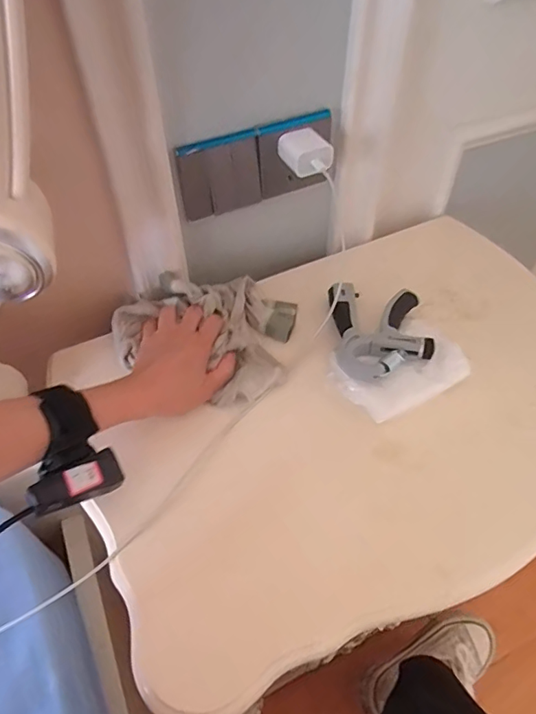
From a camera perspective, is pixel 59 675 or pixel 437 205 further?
pixel 437 205

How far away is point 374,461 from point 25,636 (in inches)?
13.92

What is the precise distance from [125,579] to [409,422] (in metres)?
0.286

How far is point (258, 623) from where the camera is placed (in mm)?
382

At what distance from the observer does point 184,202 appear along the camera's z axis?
0.529 metres

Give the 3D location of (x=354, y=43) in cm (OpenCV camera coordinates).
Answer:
(8.7, -31.3, 49.6)

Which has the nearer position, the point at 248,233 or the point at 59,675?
the point at 59,675

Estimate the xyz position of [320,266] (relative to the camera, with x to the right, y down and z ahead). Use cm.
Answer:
(6.6, -11.4, 62.8)

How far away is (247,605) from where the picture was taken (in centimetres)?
39.1

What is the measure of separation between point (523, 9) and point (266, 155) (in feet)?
1.089

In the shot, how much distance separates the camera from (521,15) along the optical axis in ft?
1.830

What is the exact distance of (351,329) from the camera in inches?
20.22

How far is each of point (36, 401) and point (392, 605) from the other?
0.314m

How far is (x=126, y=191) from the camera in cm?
51.2

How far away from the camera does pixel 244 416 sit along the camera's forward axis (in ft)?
1.588

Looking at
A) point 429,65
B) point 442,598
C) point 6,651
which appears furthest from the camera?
point 429,65

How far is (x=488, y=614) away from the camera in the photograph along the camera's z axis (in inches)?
37.24

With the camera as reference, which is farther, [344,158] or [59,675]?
[344,158]

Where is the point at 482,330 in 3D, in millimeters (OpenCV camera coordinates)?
(244, -30, 565)

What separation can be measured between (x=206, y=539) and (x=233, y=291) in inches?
10.82

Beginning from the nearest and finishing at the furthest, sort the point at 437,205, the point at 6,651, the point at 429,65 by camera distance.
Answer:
1. the point at 6,651
2. the point at 429,65
3. the point at 437,205

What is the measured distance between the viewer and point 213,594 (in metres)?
0.398

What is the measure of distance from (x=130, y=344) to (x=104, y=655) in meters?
0.359
